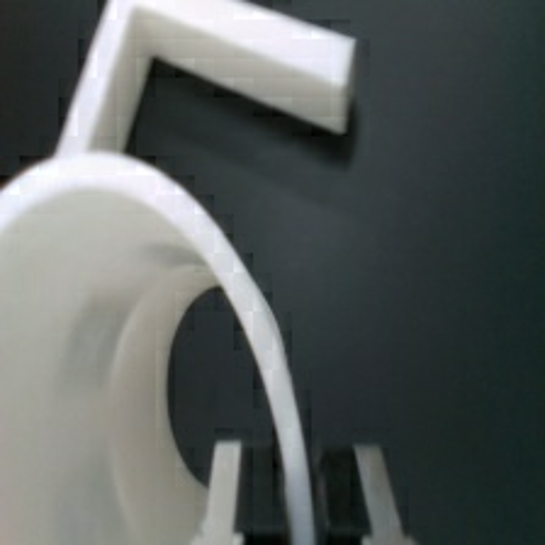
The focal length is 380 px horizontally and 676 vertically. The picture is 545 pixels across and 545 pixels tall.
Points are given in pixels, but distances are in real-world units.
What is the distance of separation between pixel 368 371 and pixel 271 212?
86mm

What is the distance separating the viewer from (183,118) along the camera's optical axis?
28.6cm

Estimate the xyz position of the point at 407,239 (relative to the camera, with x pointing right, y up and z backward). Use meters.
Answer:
(0.083, 0.010, -0.242)

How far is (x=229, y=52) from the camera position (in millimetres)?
264

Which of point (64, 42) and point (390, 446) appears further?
point (64, 42)

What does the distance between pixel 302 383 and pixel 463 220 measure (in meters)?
0.115

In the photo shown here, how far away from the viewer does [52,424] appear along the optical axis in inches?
4.25

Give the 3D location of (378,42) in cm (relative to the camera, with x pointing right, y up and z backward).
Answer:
(7.3, 9.1, -27.7)

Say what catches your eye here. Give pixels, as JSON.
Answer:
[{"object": "shade", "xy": [110, 341]}]

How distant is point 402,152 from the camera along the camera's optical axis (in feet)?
0.838

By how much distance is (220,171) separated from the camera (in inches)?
10.70

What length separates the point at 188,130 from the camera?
28.3 centimetres

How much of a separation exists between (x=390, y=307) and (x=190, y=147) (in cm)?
15.3

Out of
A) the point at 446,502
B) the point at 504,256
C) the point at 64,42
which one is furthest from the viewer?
the point at 64,42

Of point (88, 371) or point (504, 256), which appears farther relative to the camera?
point (504, 256)

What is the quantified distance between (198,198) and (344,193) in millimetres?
101

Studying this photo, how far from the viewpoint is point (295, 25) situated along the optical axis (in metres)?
0.250

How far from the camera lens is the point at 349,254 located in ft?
0.805
